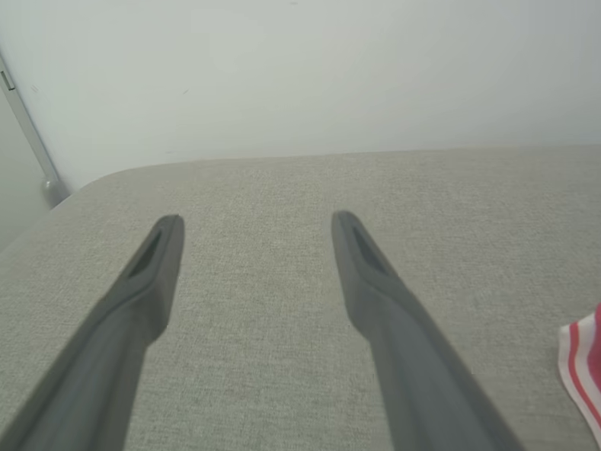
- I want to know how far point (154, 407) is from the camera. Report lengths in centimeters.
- Roughly 21.0 centimeters.
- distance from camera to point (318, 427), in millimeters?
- Roughly 196 millimeters.
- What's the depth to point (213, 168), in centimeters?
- Roughly 46.7 centimeters.
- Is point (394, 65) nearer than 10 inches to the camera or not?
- No.
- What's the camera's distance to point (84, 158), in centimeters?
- Roughly 75.7 centimeters.
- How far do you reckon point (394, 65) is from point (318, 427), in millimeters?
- Roughly 521 millimeters.
